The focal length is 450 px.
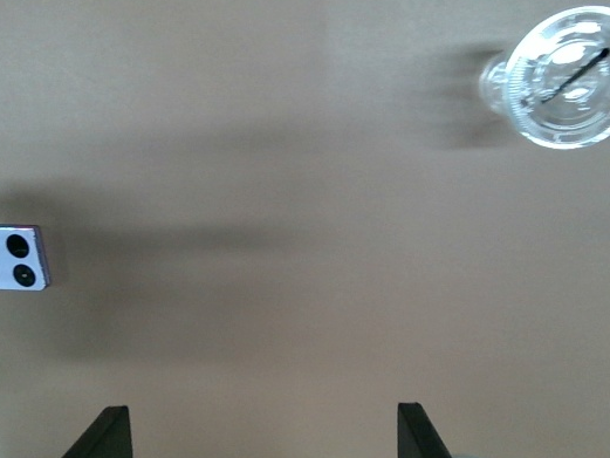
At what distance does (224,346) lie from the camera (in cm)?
58.9

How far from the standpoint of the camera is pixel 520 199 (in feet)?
1.628

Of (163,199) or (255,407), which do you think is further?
(255,407)

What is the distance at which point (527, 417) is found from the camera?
0.575m

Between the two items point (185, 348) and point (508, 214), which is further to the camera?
point (185, 348)

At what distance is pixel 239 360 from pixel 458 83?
0.422 metres

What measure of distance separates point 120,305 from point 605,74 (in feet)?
1.855

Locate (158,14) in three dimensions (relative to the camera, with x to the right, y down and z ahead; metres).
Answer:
(-0.154, -0.224, 0.477)

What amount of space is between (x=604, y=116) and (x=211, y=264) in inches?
16.49

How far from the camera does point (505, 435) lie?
1.922 feet

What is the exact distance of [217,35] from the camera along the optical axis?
478 mm

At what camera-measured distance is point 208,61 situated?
0.486m

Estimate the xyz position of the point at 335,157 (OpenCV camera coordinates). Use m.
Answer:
(0.033, -0.078, 0.502)

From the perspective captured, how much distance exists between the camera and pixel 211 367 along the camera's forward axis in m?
0.601

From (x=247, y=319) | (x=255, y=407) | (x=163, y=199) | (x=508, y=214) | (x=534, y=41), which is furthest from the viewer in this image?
(x=255, y=407)

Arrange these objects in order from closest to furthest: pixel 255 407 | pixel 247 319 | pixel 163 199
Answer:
1. pixel 163 199
2. pixel 247 319
3. pixel 255 407

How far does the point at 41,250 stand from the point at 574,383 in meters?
0.686

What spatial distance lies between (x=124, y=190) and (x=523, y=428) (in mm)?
587

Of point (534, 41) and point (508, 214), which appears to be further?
point (508, 214)

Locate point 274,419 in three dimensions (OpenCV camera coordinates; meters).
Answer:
(-0.042, 0.265, 0.616)

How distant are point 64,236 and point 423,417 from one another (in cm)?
55.1

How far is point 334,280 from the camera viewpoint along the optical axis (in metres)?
0.545

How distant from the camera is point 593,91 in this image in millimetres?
332
